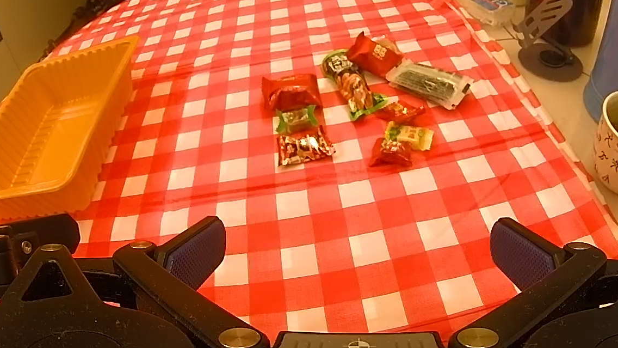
I'd like the real length of the small red-wrapped candy at (297, 91), please. 60 millimeters.
The small red-wrapped candy at (297, 91): how wide? 37 millimeters.
So how far is the ribbed orange bin at (37, 163) from the small red-wrapped candy at (297, 91)? 362 millimeters.
